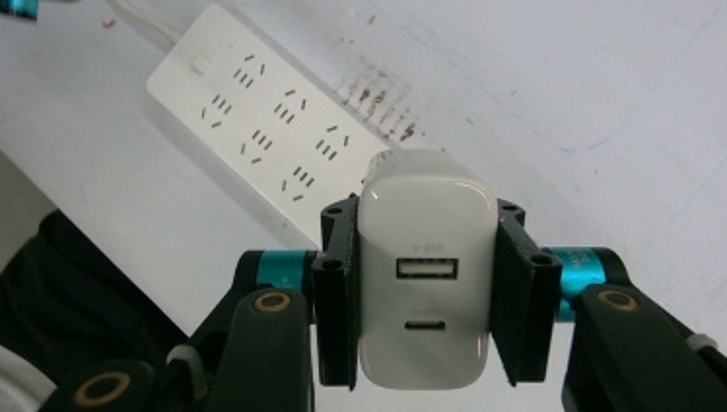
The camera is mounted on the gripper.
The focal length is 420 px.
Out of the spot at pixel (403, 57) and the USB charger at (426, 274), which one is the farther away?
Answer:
The farther one is the spot at pixel (403, 57).
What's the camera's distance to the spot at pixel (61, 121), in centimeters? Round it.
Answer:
It's roughly 37 cm from the lens.
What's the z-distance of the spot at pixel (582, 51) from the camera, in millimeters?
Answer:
Around 310 mm.
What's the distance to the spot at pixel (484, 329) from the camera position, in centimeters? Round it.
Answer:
Approximately 10 cm.
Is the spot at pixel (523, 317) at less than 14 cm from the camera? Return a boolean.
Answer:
True
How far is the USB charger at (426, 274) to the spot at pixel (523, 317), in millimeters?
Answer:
Roughly 23 mm in a straight line.
